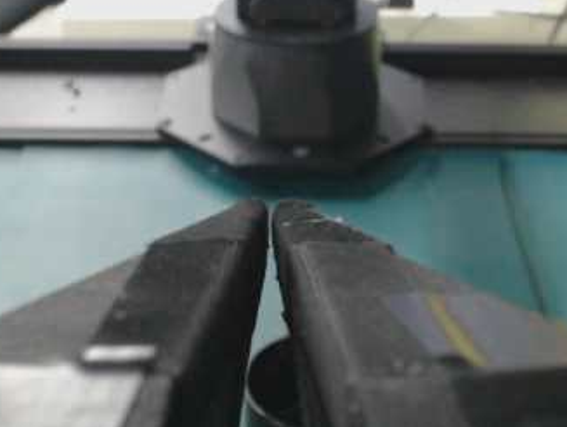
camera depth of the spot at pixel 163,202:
76.5 cm
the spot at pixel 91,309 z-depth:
7.9 cm
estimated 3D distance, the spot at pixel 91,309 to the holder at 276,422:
36.9 cm
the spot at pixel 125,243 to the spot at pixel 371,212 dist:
16.8 cm
